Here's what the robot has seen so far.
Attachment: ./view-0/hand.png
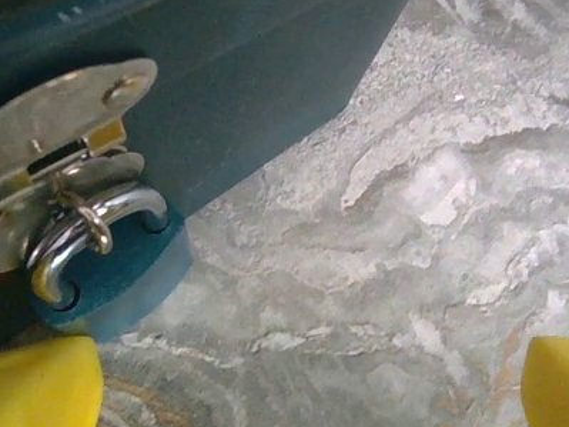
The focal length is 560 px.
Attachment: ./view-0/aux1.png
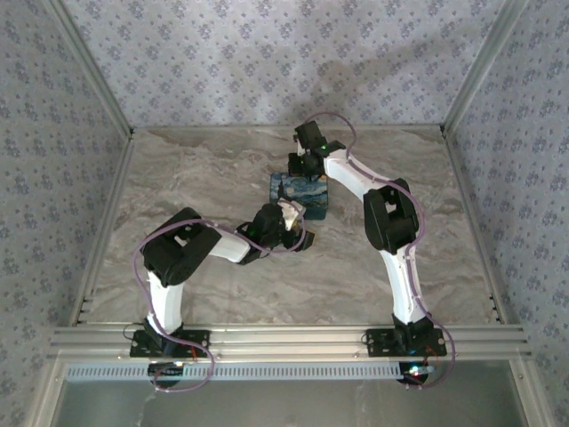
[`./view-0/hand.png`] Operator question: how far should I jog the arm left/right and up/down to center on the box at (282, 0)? 0.2 inches to the left, 2.3 inches up
